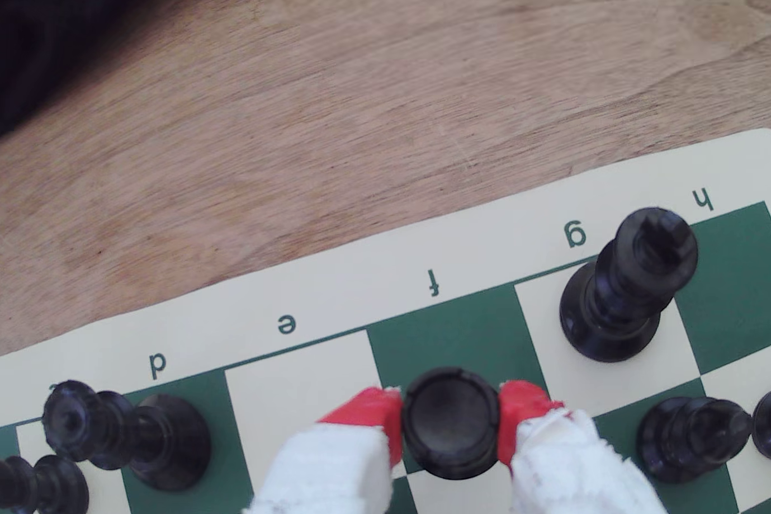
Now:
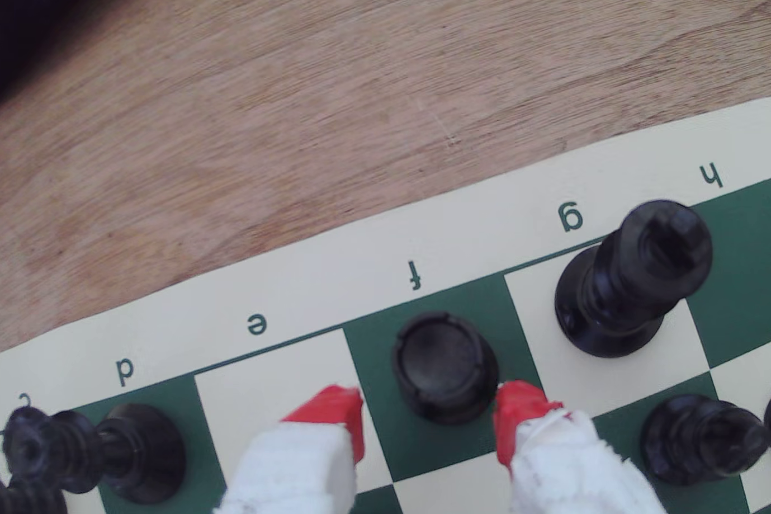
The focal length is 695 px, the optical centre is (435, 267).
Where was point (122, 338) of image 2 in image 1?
[156, 334]
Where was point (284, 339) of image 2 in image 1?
[311, 338]
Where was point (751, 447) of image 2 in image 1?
[736, 430]
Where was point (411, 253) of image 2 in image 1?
[430, 262]
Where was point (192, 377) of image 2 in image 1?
[222, 371]
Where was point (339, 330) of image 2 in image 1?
[363, 331]
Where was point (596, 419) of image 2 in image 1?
[596, 418]
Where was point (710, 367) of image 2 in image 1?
[700, 373]
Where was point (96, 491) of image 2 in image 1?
[120, 475]
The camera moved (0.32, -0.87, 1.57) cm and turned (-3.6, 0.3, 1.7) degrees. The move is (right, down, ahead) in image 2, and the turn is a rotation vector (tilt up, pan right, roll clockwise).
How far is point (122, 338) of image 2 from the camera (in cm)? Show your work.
Same point in image 1: (156, 334)
Lens distortion: too large to triangulate
Depth by eye ~ 15.5 cm
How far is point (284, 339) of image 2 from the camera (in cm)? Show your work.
Same point in image 1: (311, 338)
Lens distortion: small
Corrected for the turn = (311, 338) rotated by (3.6, -0.3, -1.7) degrees = (309, 298)
Disparity in y = 298 - 339 = -41 px
Pixels from centre = 298 - 267 = 31 px
Depth = (focal length * move down - pixels from centre * move ahead) / disparity = (695 * (-0.87) - 31 * 1.57) / (-41) = (-604.65 - 48.67) / (-41) = -653.32 / (-41) = 15.9 cm
